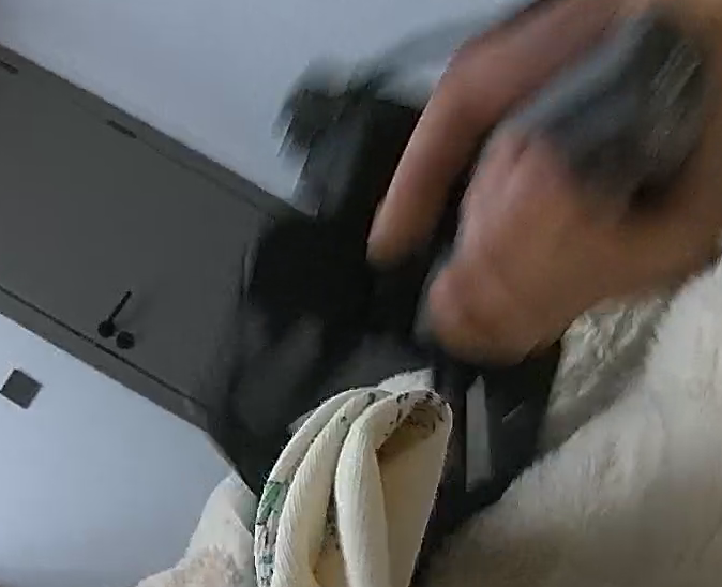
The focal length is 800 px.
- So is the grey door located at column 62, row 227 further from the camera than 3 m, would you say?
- nope
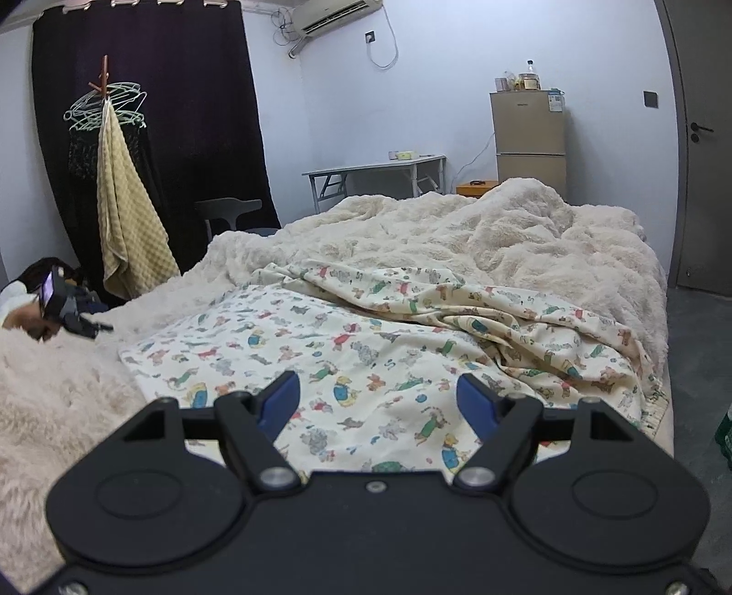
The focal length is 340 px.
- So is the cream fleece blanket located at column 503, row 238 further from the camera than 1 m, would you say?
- nope
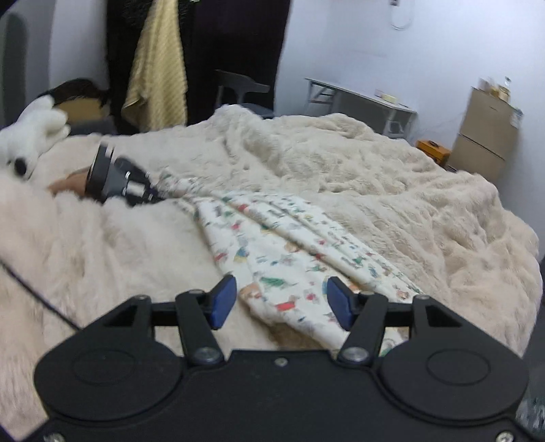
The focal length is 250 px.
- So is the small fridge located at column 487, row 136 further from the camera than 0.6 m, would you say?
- yep
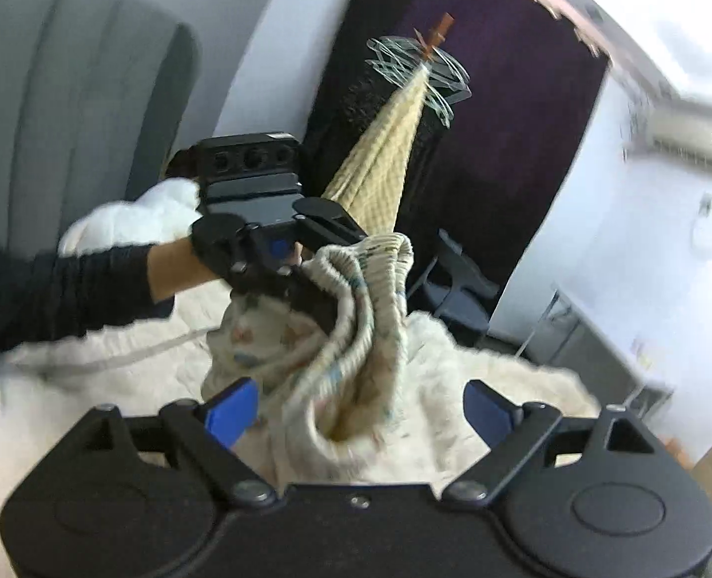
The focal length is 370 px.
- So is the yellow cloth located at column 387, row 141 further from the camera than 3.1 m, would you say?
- nope
